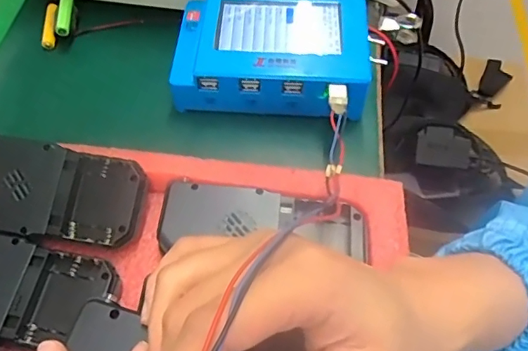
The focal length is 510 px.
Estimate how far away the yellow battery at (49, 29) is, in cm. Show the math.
Edges: (50, 2), (48, 50)
True size: about 4.1 cm
Apparent size = sqrt((50 - 48)^2 + (50 - 2)^2) = 48 px
Depth = focal length * true size / apparent size = 510 * 4.1 / 48 = 43.6 cm
